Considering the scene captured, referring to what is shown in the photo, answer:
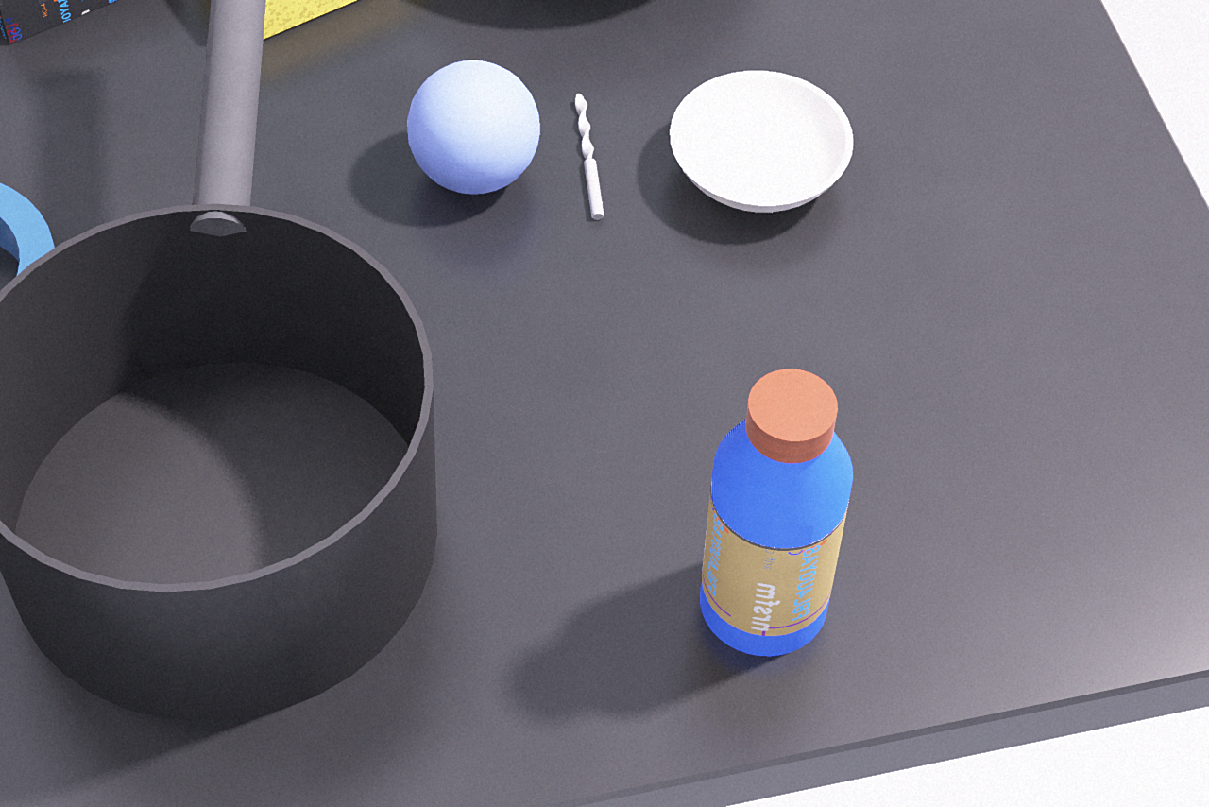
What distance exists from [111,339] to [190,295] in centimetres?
3.5

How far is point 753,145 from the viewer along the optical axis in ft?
3.20

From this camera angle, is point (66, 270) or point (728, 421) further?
point (728, 421)

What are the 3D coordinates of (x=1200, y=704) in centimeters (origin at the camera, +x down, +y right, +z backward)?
(11.5, 22.9, -84.7)

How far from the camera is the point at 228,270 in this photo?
0.85 metres

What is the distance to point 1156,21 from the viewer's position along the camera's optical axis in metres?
2.36

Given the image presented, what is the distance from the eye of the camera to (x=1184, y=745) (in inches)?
72.80

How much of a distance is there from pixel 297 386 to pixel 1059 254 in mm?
329

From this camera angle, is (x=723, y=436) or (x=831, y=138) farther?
(x=831, y=138)

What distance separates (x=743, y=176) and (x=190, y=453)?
10.64 inches

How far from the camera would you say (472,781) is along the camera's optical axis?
79.5 cm

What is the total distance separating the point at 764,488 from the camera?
29.55 inches

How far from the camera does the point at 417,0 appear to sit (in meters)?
1.03

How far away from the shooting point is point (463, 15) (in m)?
1.02

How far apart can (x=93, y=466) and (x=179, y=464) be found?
0.110ft

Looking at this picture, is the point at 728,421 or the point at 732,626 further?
the point at 728,421

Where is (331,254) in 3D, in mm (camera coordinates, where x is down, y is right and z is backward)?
(-56, -103, -828)
